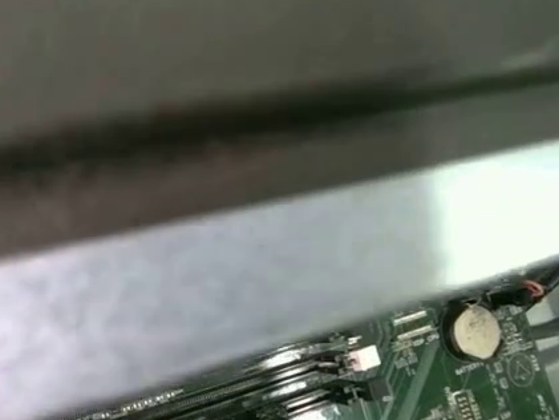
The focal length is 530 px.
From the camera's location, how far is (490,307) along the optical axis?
0.211 m

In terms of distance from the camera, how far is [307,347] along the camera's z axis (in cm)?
17.9

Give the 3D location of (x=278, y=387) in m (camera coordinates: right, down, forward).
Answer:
(-0.001, 0.058, 0.171)

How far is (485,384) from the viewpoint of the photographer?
20.5 centimetres

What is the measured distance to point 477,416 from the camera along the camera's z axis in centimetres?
20.1

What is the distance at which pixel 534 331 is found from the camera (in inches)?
9.35

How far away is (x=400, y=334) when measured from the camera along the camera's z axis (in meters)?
0.197

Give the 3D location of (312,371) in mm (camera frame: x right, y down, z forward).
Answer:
(11, 54, 174)

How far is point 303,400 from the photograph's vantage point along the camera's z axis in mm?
174

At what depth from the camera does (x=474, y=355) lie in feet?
0.653

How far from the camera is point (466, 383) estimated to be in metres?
0.202

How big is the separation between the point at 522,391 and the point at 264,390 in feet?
0.353

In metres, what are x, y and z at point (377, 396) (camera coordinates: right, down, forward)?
(0.031, 0.059, 0.167)
